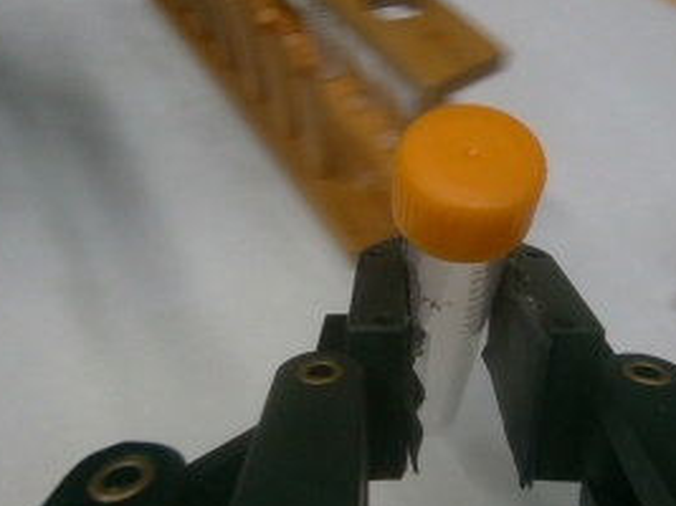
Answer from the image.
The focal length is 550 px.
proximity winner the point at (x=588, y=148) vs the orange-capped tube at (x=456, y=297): the orange-capped tube at (x=456, y=297)
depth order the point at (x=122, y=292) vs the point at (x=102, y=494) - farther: the point at (x=122, y=292)
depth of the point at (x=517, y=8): 34.4cm
